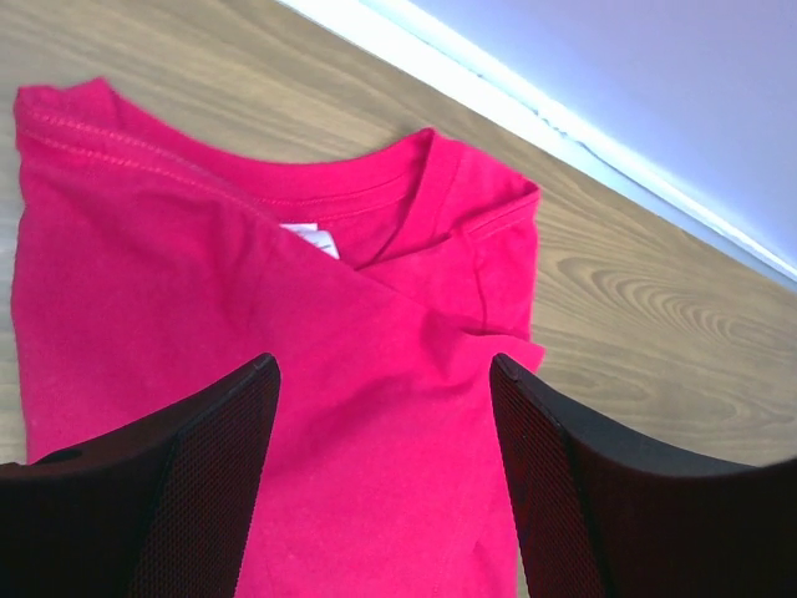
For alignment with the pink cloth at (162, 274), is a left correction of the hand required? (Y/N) Y
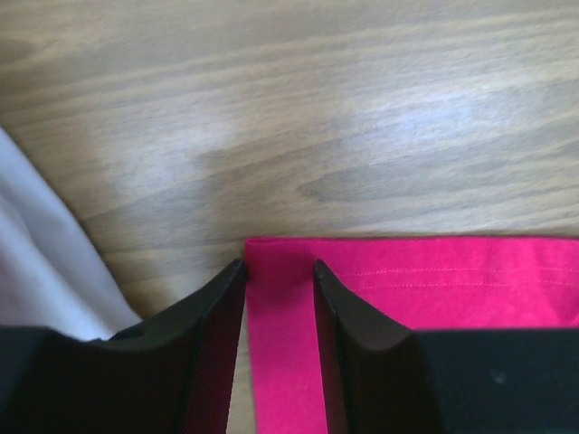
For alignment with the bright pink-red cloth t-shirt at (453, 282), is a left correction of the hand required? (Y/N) N
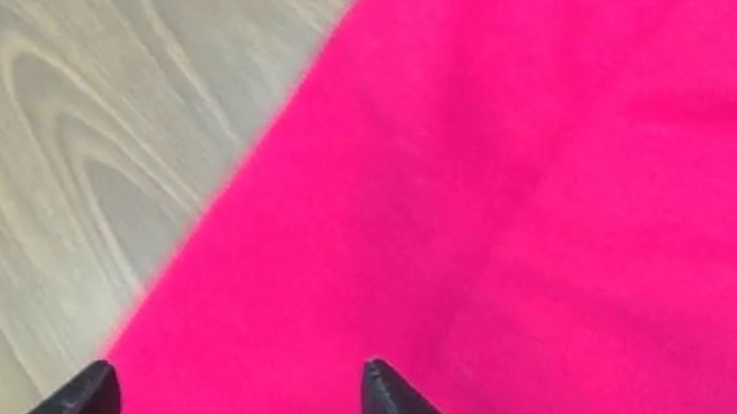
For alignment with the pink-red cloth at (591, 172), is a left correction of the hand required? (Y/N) N
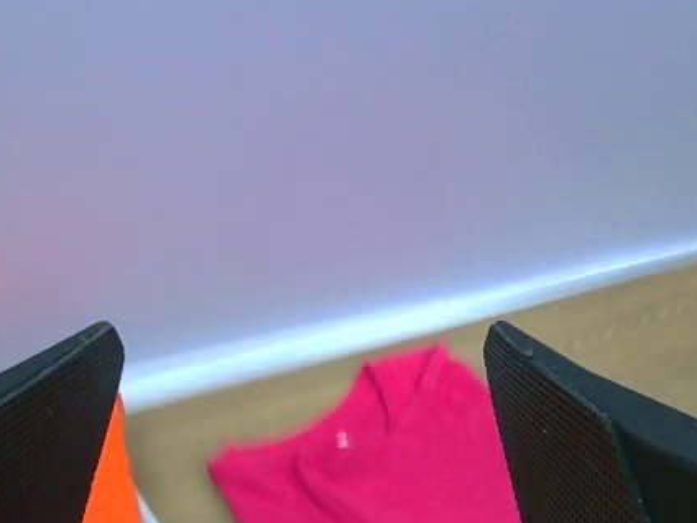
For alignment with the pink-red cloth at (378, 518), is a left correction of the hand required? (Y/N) N
